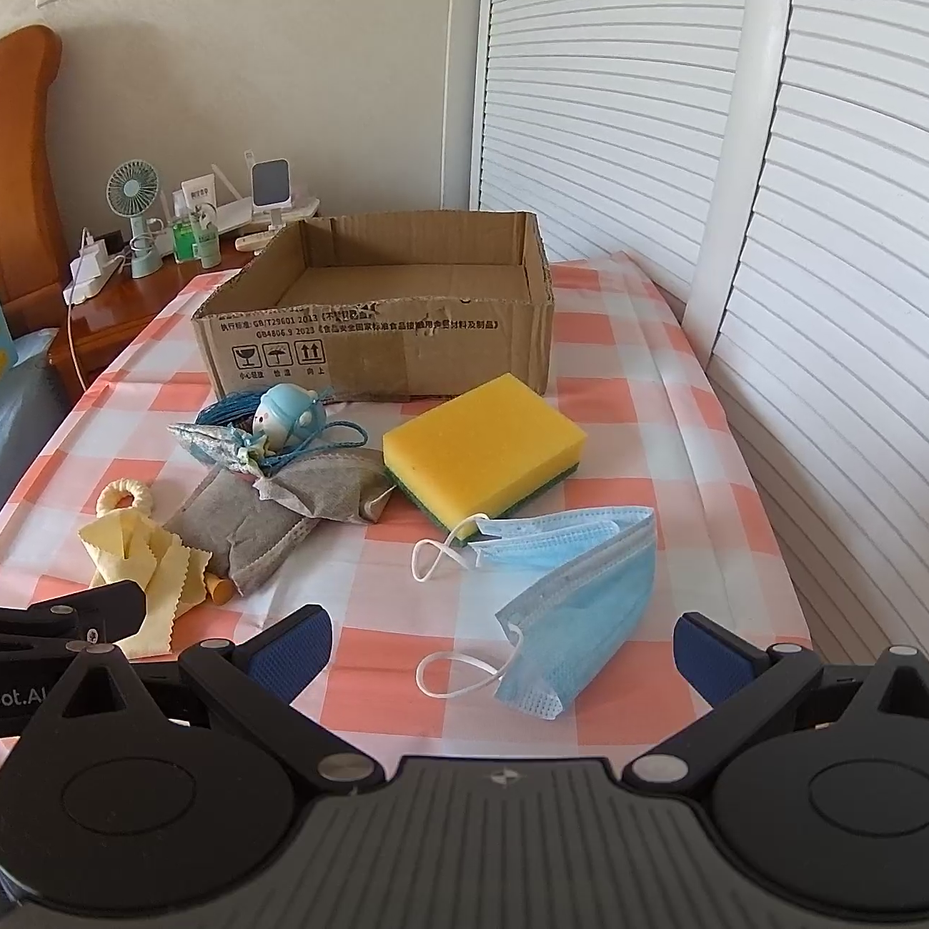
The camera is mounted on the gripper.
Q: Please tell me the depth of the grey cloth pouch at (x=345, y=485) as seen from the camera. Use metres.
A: about 0.286 metres
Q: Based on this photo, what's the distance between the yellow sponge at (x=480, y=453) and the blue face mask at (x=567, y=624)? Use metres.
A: about 0.110 metres
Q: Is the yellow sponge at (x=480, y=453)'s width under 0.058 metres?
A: no
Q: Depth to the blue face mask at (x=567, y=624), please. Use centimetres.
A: about 21.8 centimetres
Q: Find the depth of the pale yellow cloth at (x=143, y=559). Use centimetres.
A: about 23.9 centimetres
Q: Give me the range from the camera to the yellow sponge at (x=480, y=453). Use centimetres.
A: about 28.8 centimetres
